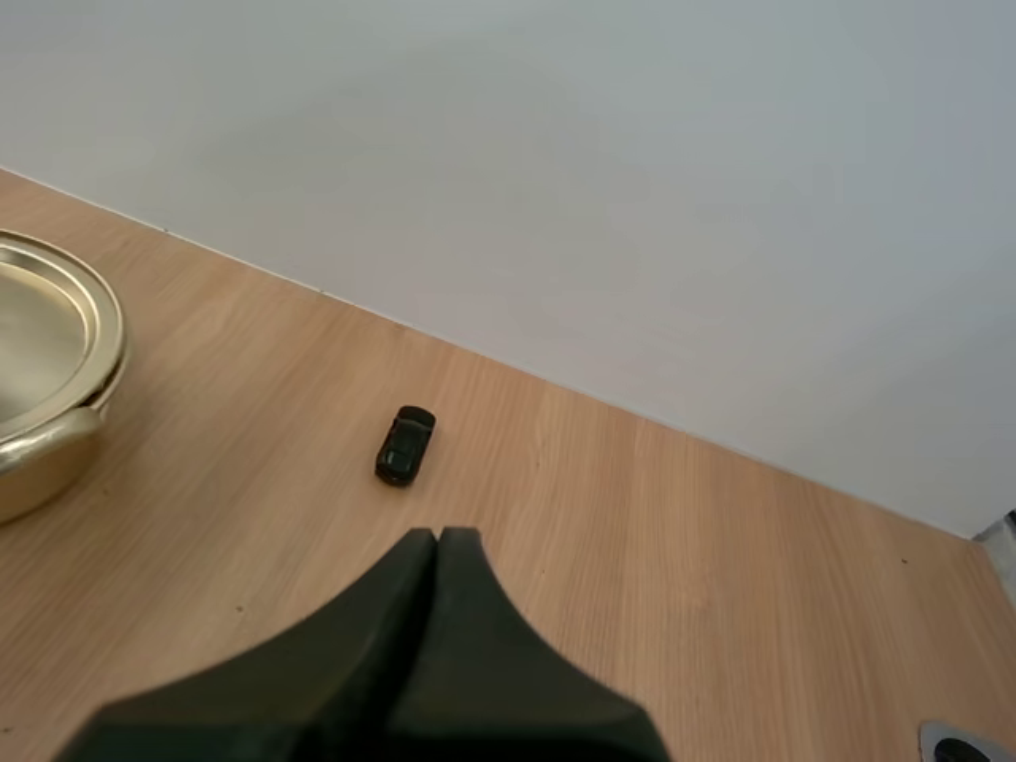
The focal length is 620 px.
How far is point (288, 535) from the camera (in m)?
0.354
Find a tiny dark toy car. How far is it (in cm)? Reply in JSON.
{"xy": [407, 446], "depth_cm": 40.2}
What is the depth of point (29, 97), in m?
0.461
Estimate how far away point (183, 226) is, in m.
0.505
